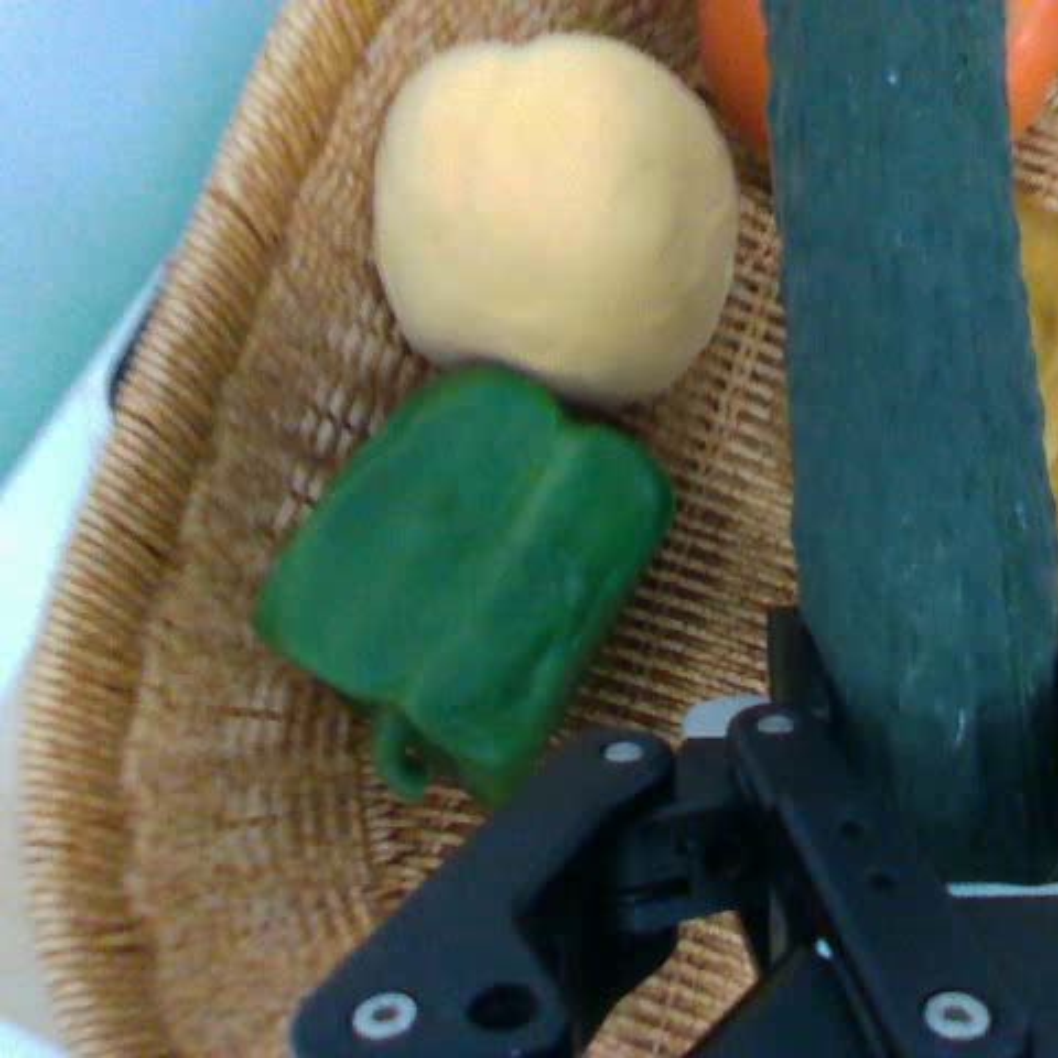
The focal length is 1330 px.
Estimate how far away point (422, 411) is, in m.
0.272
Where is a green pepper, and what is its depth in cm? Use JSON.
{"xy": [477, 571], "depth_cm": 26.1}
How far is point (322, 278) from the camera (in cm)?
30.1
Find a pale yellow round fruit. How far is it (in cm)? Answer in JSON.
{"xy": [549, 212], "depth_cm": 26.5}
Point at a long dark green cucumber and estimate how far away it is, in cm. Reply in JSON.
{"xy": [915, 400], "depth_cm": 16.5}
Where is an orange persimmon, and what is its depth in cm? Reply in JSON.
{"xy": [737, 56], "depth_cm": 29.0}
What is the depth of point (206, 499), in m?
0.280
